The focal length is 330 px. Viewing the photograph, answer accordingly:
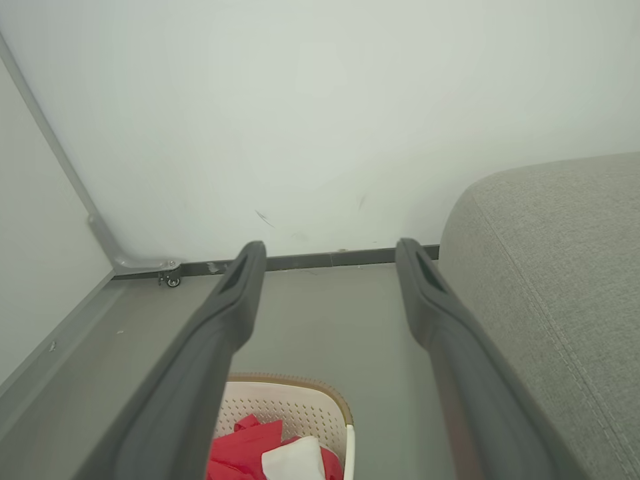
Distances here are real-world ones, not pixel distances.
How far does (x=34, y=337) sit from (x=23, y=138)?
47.7 centimetres

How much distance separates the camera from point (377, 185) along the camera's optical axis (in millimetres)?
803

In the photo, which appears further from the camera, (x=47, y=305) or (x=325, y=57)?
(x=47, y=305)

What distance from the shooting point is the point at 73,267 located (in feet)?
2.822

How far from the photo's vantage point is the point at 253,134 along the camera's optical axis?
30.40 inches

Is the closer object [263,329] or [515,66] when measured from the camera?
[515,66]

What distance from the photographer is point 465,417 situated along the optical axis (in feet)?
0.207

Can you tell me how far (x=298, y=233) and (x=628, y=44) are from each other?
2.547ft

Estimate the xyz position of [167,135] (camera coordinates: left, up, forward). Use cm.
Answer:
(37.2, 25.6, 80.0)

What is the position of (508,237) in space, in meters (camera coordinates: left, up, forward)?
(-0.207, 0.003, 0.367)

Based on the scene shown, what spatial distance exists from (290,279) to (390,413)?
45.7 cm

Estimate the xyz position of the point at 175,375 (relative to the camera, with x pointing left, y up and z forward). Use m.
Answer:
(0.029, -0.028, 0.066)

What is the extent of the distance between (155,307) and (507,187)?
0.907 metres

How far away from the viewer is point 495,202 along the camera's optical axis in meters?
0.425

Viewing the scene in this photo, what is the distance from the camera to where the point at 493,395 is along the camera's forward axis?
6.3 cm

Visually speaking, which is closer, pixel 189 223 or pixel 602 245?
pixel 602 245

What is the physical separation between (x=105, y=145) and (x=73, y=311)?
44.4 cm

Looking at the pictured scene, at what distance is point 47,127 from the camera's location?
81.8cm

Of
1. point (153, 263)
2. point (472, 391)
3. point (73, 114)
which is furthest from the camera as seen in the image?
point (153, 263)

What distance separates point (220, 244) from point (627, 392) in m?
0.909

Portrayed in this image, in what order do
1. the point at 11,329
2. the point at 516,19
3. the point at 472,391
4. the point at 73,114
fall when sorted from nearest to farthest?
the point at 472,391 → the point at 516,19 → the point at 11,329 → the point at 73,114

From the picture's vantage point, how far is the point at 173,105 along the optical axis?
0.756 meters

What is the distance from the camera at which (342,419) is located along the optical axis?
43.7cm
